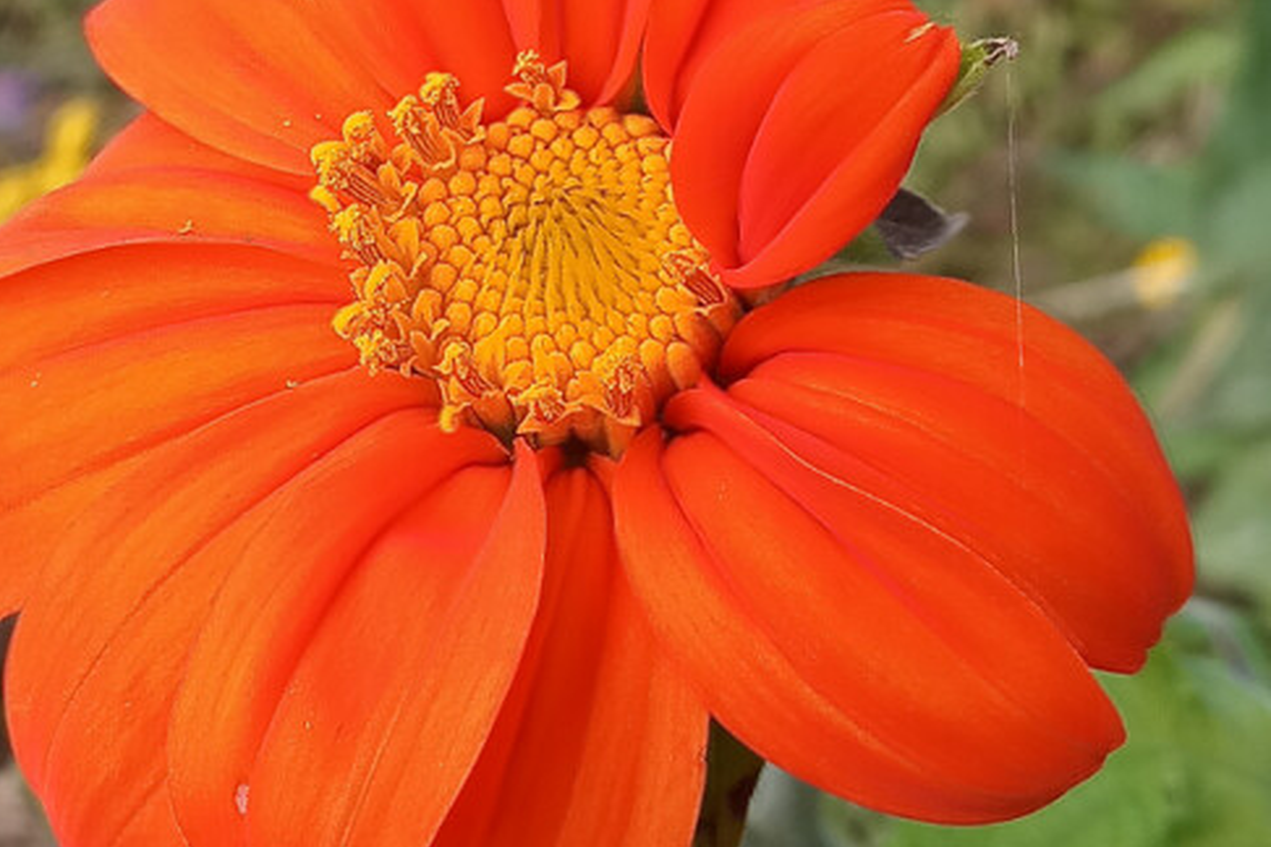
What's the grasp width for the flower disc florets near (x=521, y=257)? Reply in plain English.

Around 25mm, I'd say.

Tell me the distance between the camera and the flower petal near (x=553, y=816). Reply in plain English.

Roughly 117mm from the viewpoint.

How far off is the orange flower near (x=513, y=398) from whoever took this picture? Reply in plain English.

I'd say 136mm.

